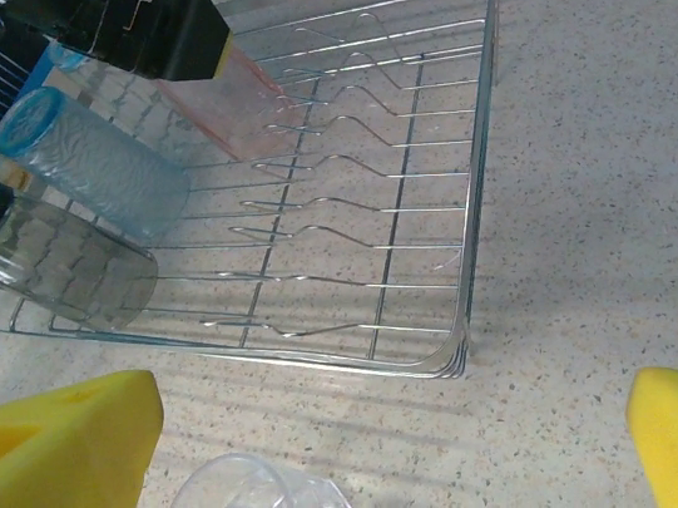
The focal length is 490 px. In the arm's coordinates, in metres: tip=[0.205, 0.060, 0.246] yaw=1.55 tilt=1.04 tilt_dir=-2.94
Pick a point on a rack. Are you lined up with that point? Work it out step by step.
Rack: pixel (323, 254)
Going straight down, the gripper lands at: (541, 467)
Gap right in the picture ≈ -0.151 m
Gap up in the picture ≈ 0.166 m
Picture right, in the arm's axes = (cos(yaw), sin(yaw)) = (cos(1.55), sin(1.55)) = (0.021, 1.000)
Picture up, in the arm's axes = (-sin(yaw), cos(yaw)) = (-1.000, 0.021)
Move = gap right * picture right + gap up * picture up = -0.151 * (0.021, 1.000) + 0.166 * (-1.000, 0.021) = (-0.169, -0.148) m
Goal = tip + move = (0.205, 0.060) + (-0.169, -0.148) = (0.036, -0.088) m
Length of the move = sqrt((-0.169)^2 + (-0.148)^2) = 0.225 m
Lined up (within 0.02 m)? 0.225 >= 0.02, so no
